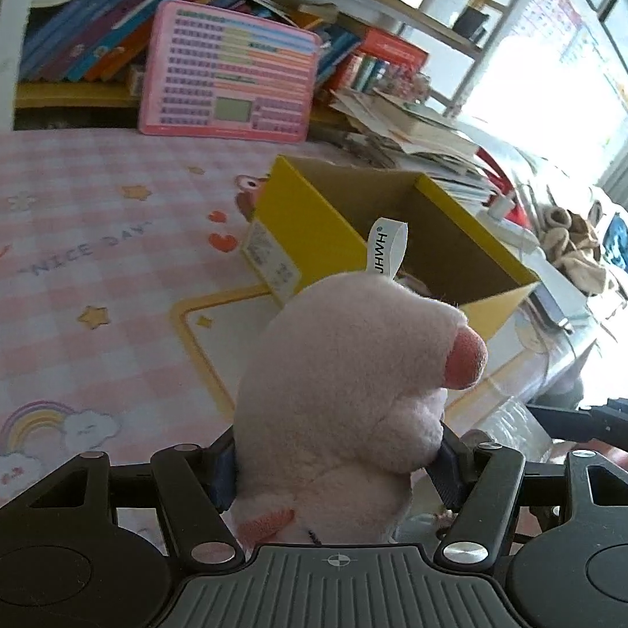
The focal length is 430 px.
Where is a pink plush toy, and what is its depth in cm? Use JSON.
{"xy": [351, 386], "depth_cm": 10.7}
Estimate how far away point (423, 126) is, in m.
0.758
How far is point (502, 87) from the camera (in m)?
1.432
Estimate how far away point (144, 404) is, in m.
0.284
